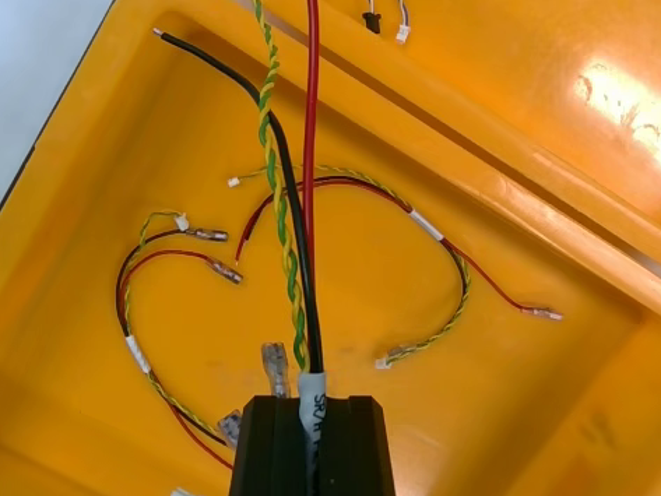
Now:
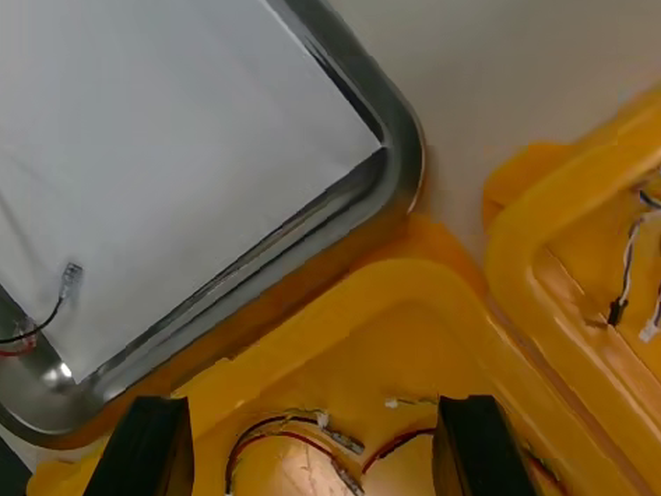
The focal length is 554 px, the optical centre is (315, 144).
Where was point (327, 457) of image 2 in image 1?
[200, 259]
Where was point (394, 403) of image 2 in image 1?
[236, 180]
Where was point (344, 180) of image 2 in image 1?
out of view
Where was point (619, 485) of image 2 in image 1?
[379, 105]
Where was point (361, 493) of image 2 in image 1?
[239, 278]
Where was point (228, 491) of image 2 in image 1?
[127, 333]
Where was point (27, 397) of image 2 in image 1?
out of view
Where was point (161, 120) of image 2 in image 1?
out of view
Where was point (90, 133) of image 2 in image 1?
out of view
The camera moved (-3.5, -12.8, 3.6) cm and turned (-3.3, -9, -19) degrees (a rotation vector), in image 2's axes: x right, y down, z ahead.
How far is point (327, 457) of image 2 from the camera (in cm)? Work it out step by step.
Match in image 1: (200, 259)
Lens distortion: small
With the camera's turn undone = (200, 259) rotated by (3.3, 9, 19) degrees = (263, 196)
Shift in y = 196 - 457 = -261 px
Pixels from centre = 196 - 144 = 52 px
Depth = (focal length * move down - pixels from centre * move ahead) / shift = (554 * (-12.8) - 52 * 3.6) / (-261) = (-7091.2 - 187.2) / (-261) = -7278.4 / (-261) = 27.9 cm
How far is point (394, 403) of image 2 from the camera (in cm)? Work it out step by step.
Match in image 1: (236, 180)
Lens distortion: small
With the camera's turn undone = (236, 180) rotated by (3.3, 9, 19) degrees = (320, 135)
Shift in y = 135 - 403 = -268 px
Pixels from centre = 135 - 144 = -9 px
Depth = (focal length * move down - pixels from centre * move ahead) / shift = (554 * (-12.8) - (-9) * 3.6) / (-268) = (-7091.2 - (-32.4)) / (-268) = -7058.8 / (-268) = 26.3 cm
